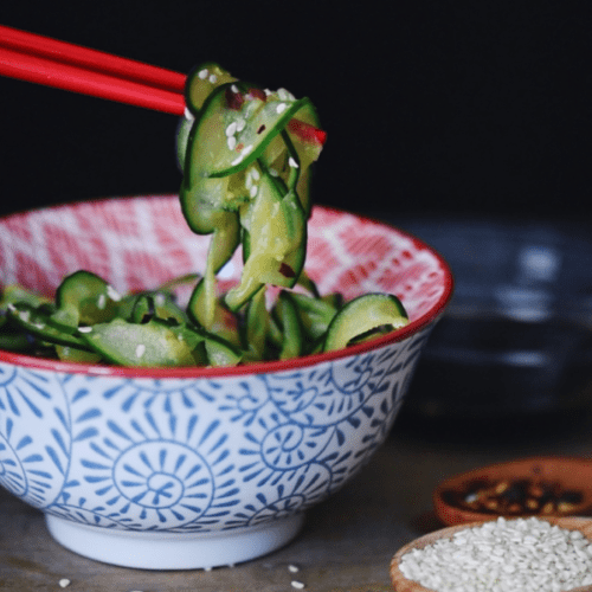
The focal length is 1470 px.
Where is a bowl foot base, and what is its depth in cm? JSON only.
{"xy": [173, 545], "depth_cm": 40.6}
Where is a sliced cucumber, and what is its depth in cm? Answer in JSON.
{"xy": [271, 242], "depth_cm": 40.4}
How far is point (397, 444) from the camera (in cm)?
49.4
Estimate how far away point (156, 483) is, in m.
0.380
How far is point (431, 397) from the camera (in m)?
0.470
